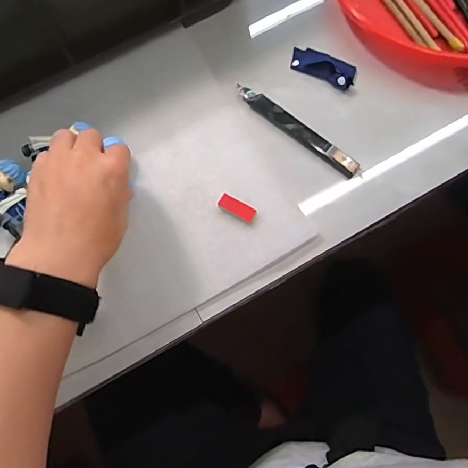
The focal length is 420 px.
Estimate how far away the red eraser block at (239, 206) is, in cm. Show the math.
Opposite edges: (219, 198), (255, 217)
Actual size across the line of sight ≈ 3.6 cm
Size in pixels = √((255 − 219)² + (217 − 198)²) = 41 px
Depth = focal length × actual size ÷ size in pixels = 420 × 3.6 ÷ 41 = 36.9 cm
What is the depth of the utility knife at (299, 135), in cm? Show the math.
Opposite edges: (236, 86), (358, 174)
Actual size across the line of sight ≈ 14.1 cm
Size in pixels = √((358 − 236)² + (174 − 86)²) = 150 px
Depth = focal length × actual size ÷ size in pixels = 420 × 14.1 ÷ 150 = 39.5 cm
